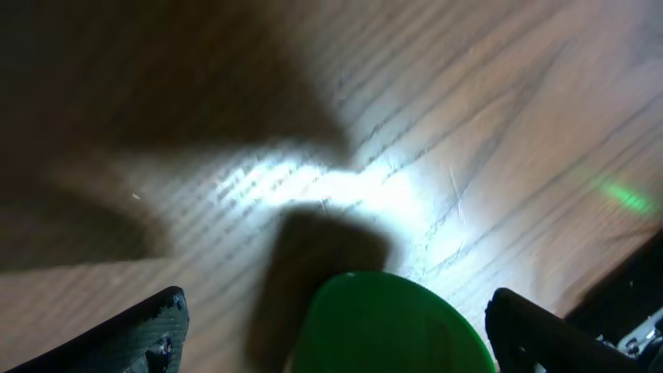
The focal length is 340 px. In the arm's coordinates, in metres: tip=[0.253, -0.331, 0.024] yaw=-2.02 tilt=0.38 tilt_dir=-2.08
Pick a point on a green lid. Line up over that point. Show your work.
Green lid: pixel (392, 331)
Going straight down, the gripper lands at: (299, 243)
Error right in the image ≈ 0.019 m
Error up in the image ≈ -0.014 m
Image right, in the arm's axes = (cos(yaw), sin(yaw)) = (cos(-2.02), sin(-2.02)) = (-0.434, -0.901)
Image up, in the arm's axes = (-sin(yaw), cos(yaw)) = (0.901, -0.434)
Move = error right * image right + error up * image up = 0.019 * (-0.434, -0.901) + (-0.014) * (0.901, -0.434) = (-0.021, -0.011) m
Target = tip + move = (0.253, -0.331) + (-0.021, -0.011) = (0.232, -0.342) m
Distance to move = sqrt((-0.021)^2 + (-0.011)^2) = 0.024 m
Lined up before moving (within 0.02 m)? 0.024 >= 0.02, so no
